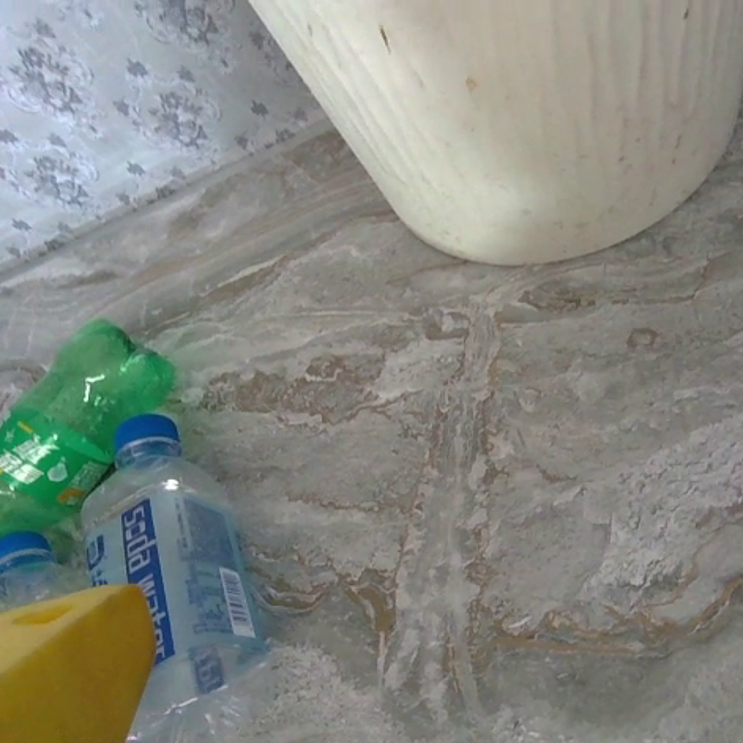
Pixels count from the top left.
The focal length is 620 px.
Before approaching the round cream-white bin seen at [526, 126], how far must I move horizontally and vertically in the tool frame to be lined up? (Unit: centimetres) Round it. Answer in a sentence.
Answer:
The sideways and vertical offset from the gripper's axis to the round cream-white bin seen at [526, 126] is 3 cm right and 6 cm up.
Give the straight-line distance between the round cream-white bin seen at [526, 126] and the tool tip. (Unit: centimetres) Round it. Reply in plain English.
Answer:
Straight-line range from the fingertips to the round cream-white bin seen at [526, 126]: 21 cm.
